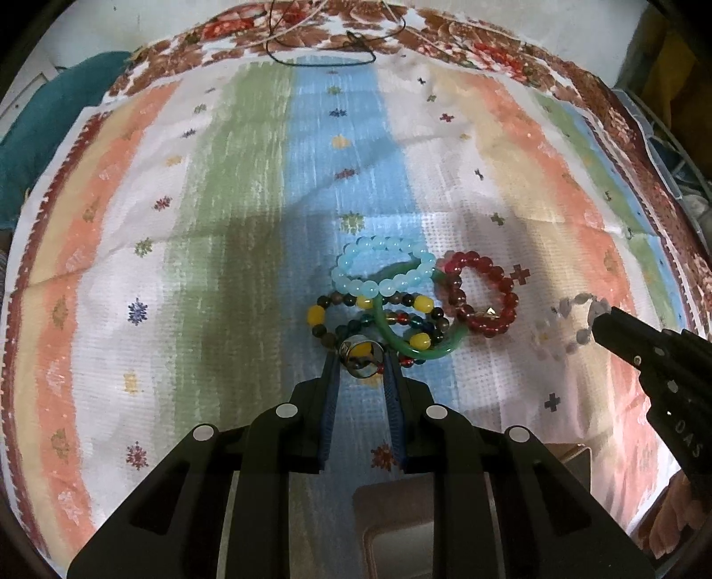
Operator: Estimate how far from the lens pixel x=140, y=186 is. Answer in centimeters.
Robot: 21.3 cm.
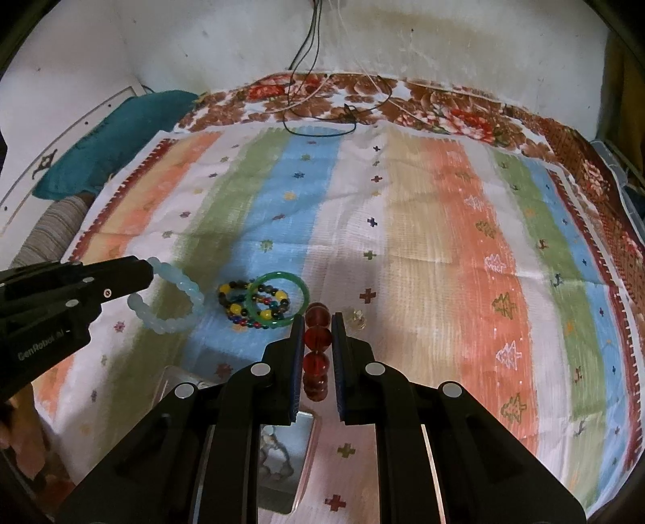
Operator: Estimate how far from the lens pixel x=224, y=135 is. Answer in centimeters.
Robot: 57.5 cm.
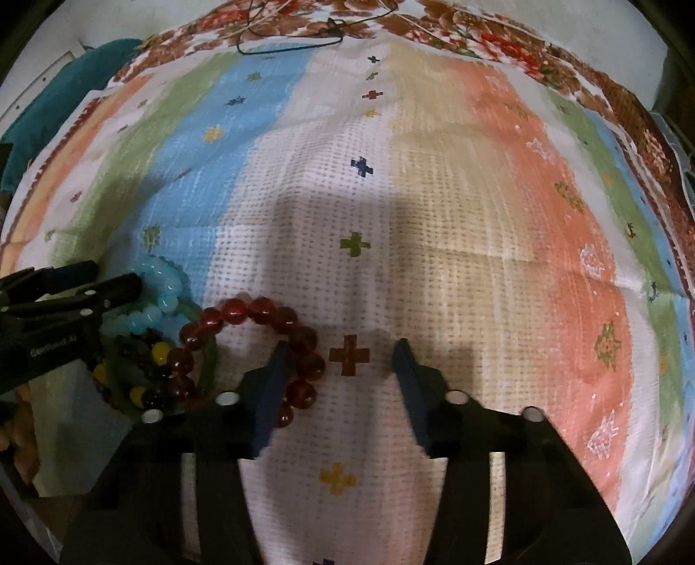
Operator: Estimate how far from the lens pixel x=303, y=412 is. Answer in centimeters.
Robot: 10.8 cm.
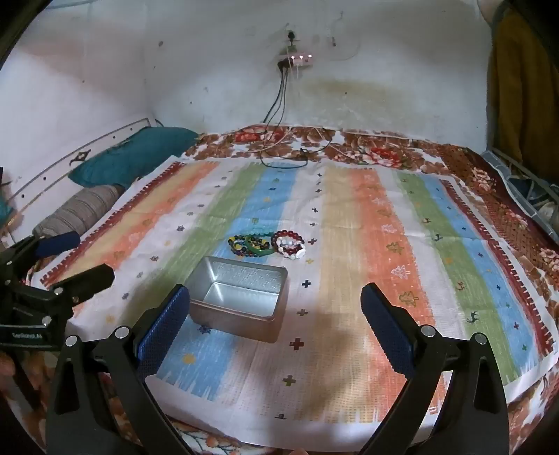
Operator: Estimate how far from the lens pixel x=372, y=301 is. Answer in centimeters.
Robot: 9.8 cm.
